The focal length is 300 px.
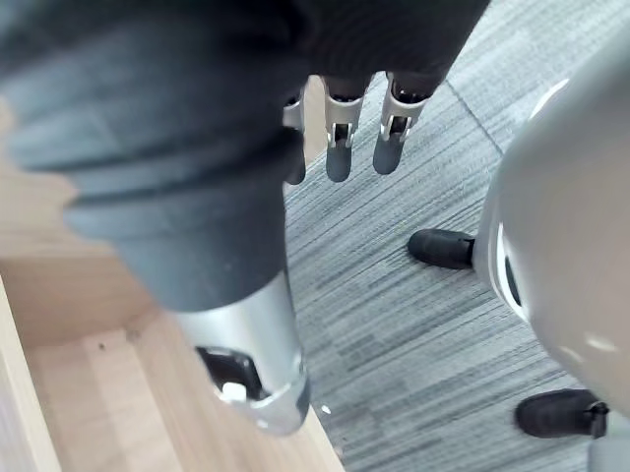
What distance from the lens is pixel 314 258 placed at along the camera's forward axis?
662 mm

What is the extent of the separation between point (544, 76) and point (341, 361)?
0.642m

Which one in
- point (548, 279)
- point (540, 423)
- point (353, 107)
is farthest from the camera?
point (540, 423)

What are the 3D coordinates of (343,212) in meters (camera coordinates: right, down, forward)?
(0.079, -0.074, 0.637)

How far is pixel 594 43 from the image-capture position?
1.555ft

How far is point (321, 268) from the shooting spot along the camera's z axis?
0.656m

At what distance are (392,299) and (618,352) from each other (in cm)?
45.8

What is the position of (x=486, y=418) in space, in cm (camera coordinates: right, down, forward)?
(32.0, 30.3, 52.7)

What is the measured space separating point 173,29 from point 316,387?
2.315 ft

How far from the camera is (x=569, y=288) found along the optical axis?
0.154m

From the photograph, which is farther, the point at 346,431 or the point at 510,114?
the point at 346,431

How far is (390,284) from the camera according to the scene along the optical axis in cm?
59.5

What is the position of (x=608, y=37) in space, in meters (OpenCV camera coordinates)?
(0.494, -0.342, 0.466)

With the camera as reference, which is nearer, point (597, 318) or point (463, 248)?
point (597, 318)

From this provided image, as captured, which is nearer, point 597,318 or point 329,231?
point 597,318

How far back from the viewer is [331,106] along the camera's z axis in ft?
0.443

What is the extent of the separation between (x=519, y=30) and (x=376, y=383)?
0.701 metres

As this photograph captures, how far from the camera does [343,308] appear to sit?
634mm

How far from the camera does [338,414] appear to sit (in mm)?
635

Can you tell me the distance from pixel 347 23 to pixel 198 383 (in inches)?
30.45

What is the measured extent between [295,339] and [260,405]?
0.072 feet

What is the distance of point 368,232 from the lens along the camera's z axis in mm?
615

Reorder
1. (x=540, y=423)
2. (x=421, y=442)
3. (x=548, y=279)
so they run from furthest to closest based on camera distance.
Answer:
(x=421, y=442) → (x=540, y=423) → (x=548, y=279)
